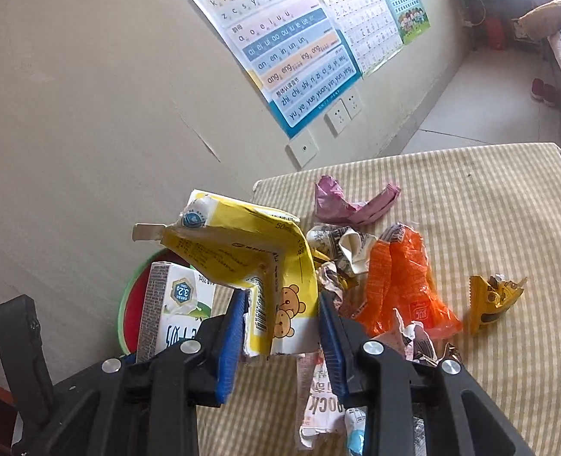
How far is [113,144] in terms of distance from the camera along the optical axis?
0.46 meters

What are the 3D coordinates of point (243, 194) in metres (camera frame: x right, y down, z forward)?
(-0.099, -0.089, 0.691)

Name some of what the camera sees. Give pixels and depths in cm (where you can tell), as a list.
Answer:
- table (495,394)
- white printed wrapper (317,404): 18.6 cm

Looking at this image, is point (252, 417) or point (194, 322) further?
point (252, 417)

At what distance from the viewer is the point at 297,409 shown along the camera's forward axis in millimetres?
203

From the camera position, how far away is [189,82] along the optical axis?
50.8 centimetres

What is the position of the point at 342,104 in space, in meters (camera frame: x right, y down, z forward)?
(0.205, -0.406, 0.788)

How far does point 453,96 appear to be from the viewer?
3.574ft

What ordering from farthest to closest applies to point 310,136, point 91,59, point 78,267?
point 310,136 > point 78,267 > point 91,59

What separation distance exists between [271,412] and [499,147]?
1.506 ft

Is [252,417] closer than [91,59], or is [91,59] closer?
[252,417]

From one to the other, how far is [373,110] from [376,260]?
2.774 ft

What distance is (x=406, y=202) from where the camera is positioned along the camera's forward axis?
31.9cm

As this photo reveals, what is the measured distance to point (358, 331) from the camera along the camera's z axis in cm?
8.4

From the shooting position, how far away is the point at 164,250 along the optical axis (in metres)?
0.51

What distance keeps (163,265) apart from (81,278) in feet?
1.60

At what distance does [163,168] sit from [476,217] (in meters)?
0.59

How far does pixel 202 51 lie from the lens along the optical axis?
1.622 feet
